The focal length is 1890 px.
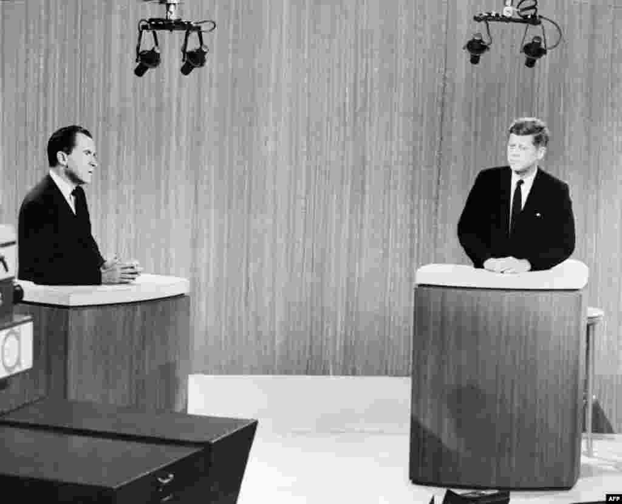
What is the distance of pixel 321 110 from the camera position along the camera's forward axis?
34.5ft

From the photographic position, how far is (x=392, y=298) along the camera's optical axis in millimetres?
10690

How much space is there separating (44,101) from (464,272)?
3.31 meters

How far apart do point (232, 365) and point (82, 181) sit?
2.78 m

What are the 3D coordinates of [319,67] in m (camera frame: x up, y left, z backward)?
(1.02, -0.05, -10.51)

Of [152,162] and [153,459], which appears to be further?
[152,162]

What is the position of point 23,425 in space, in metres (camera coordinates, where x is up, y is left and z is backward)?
(-0.30, 0.49, -3.26)

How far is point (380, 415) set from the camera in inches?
409

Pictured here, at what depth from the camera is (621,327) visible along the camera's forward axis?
1054 centimetres

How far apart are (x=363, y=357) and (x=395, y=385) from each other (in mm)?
277

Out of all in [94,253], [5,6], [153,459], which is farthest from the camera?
[5,6]

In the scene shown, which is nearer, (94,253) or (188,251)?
(94,253)

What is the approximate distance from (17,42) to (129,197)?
1.04 metres

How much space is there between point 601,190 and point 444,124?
0.94m

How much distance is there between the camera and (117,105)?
1044 cm

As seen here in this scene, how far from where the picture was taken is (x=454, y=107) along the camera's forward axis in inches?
414

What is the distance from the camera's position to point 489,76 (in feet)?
34.4

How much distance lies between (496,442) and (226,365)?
282 centimetres

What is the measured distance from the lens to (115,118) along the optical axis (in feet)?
34.3

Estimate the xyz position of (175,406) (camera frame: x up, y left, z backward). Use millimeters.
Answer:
(-659, 577, -8085)

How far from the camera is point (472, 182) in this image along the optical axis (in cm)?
1053

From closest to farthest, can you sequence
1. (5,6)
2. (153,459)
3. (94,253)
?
(153,459)
(94,253)
(5,6)

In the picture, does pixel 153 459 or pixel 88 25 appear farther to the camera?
pixel 88 25
